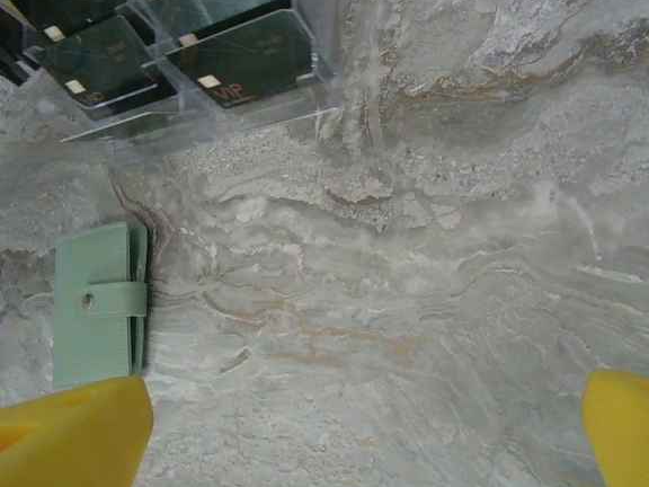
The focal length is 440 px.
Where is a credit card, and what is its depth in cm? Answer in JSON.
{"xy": [249, 63], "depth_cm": 23.7}
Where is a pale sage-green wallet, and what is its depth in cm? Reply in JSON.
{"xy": [101, 262], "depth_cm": 29.3}
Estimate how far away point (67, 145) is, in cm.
37.5
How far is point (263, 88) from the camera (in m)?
0.248
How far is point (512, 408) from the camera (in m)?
0.193
